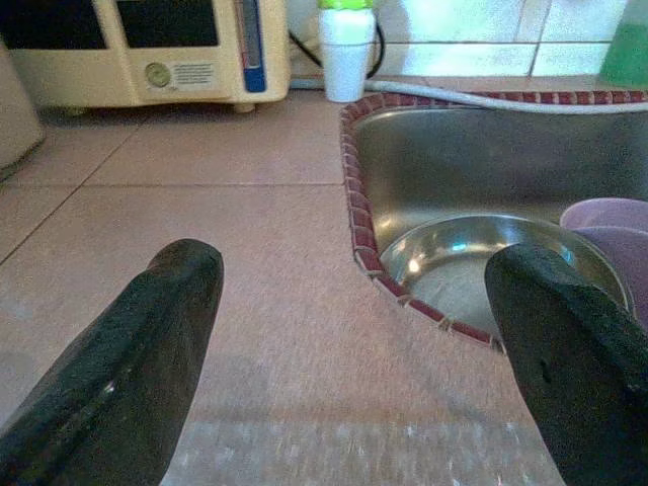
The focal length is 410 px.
Operator: From the camera's point of view, which is nearer: point (353,339) or point (537,350)?
Robot: Point (537,350)
Operator: Need the closer of point (233,315) and point (481,68) to the camera.
Robot: Point (233,315)
Operator: I need to know which of point (481,171) and point (104,178) is farther from the camera.
Robot: Point (481,171)
Operator: Depth reading at point (565,53)? Round it.
Robot: 0.47 metres
Operator: Find the distance between point (481,68) and point (481,171). Round it.
Robot: 0.13 metres
Operator: Measure the straight-line distance from point (104,178) to point (565,53). Round it.
Robot: 0.51 metres
